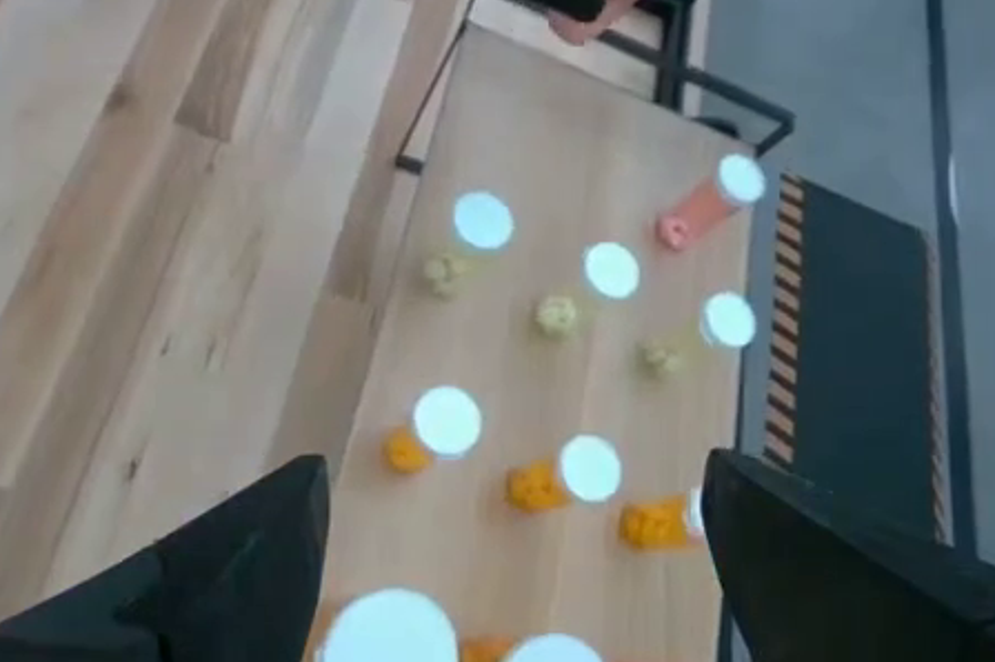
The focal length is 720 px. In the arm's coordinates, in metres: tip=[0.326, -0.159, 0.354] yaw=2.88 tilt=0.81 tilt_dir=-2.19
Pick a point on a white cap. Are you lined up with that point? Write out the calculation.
White cap: at (385, 658)
Where the gripper would land if lowered vertically: (253, 605)
Offset right in the picture: about 0.019 m
Offset up in the picture: about -0.026 m
Picture right, in the arm's axes = (cos(yaw), sin(yaw)) = (cos(2.88), sin(2.88)) = (-0.966, 0.259)
Picture up, in the arm's axes = (-sin(yaw), cos(yaw)) = (-0.259, -0.966)
Move = offset right * picture right + offset up * picture up = 0.019 * (-0.966, 0.259) + (-0.026) * (-0.259, -0.966) = (-0.012, 0.030) m
Target = tip + move = (0.326, -0.159) + (-0.012, 0.030) = (0.314, -0.129) m
Distance to move = sqrt((-0.012)^2 + 0.030^2) = 0.032 m
Lined up (within 0.02 m)? 0.032 >= 0.02, so no
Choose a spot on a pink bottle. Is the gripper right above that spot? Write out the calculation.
Pink bottle: at (736, 187)
Where the gripper would land if lowered vertically: (253, 605)
Offset right in the picture: about 0.184 m
Offset up in the picture: about 0.187 m
Picture right, in the arm's axes = (cos(yaw), sin(yaw)) = (cos(2.88), sin(2.88)) = (-0.966, 0.259)
Picture up, in the arm's axes = (-sin(yaw), cos(yaw)) = (-0.259, -0.966)
Move = offset right * picture right + offset up * picture up = 0.184 * (-0.966, 0.259) + 0.187 * (-0.259, -0.966) = (-0.226, -0.133) m
Target = tip + move = (0.326, -0.159) + (-0.226, -0.133) = (0.100, -0.292) m
Distance to move = sqrt((-0.226)^2 + (-0.133)^2) = 0.262 m
Lined up (within 0.02 m)? 0.262 >= 0.02, so no
